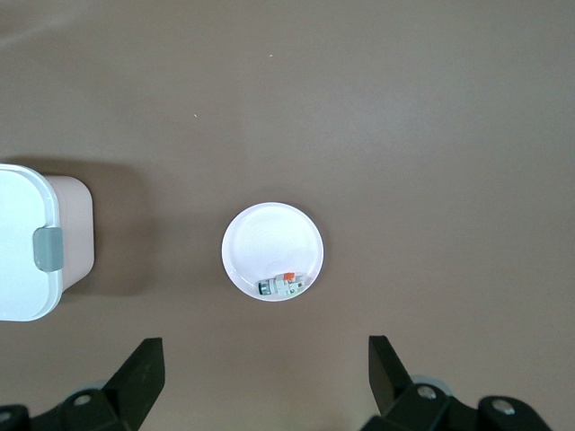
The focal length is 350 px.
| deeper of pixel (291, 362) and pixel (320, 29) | pixel (291, 362) |
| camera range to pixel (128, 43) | 23.7 inches |
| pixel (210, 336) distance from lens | 26.7 inches |
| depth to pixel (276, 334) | 26.4 inches |
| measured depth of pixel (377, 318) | 25.8 inches |
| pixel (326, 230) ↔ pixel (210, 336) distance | 12.1 inches |
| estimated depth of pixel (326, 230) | 25.0 inches |
